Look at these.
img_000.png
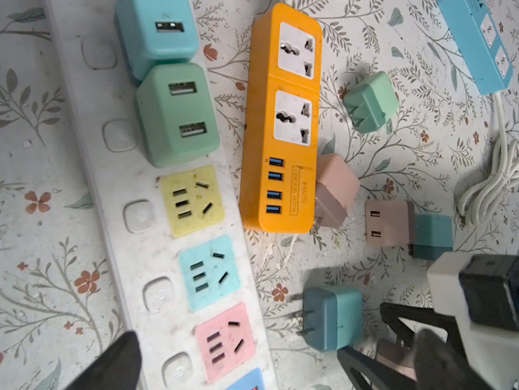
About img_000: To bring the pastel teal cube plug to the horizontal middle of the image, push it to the left.
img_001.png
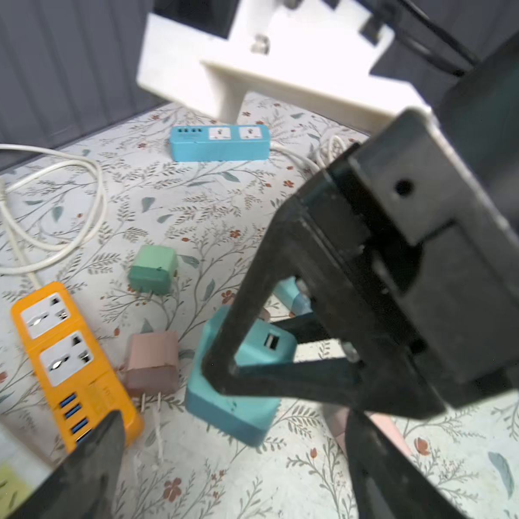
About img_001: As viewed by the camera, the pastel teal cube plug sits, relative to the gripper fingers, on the left.
